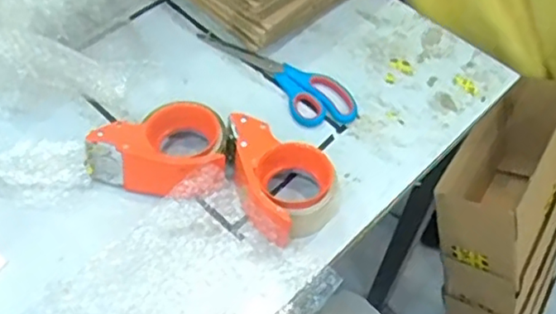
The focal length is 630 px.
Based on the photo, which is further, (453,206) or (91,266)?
(453,206)

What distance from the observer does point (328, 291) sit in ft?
2.038

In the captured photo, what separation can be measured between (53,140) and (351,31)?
41.1cm

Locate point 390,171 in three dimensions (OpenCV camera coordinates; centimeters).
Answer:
(12.9, 1.6, 72.9)

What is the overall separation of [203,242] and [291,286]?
0.336 ft

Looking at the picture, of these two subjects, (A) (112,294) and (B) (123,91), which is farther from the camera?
(B) (123,91)

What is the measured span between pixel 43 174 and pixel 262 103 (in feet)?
0.875

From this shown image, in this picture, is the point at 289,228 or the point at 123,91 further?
the point at 123,91

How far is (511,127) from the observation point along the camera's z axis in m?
0.931

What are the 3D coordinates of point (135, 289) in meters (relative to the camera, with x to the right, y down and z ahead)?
(-0.141, 0.131, 0.623)

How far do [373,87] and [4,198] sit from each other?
453mm

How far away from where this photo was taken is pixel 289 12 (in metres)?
0.793

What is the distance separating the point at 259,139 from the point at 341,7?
1.006 ft

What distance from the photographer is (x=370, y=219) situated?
69.2 cm

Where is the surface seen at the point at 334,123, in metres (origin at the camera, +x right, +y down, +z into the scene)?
(0.068, -0.041, 0.763)

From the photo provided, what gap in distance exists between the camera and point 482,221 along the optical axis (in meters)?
0.751

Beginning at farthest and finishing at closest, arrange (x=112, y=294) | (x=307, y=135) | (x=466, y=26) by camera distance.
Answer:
(x=466, y=26) → (x=307, y=135) → (x=112, y=294)

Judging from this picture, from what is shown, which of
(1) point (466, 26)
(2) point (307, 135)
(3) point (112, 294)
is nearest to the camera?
(3) point (112, 294)

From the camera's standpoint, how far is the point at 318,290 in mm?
621

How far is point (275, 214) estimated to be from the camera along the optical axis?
0.626 m

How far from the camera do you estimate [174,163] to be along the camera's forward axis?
65.9 centimetres

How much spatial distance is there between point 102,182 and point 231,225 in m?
0.151

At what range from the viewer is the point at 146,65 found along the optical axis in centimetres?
78.4
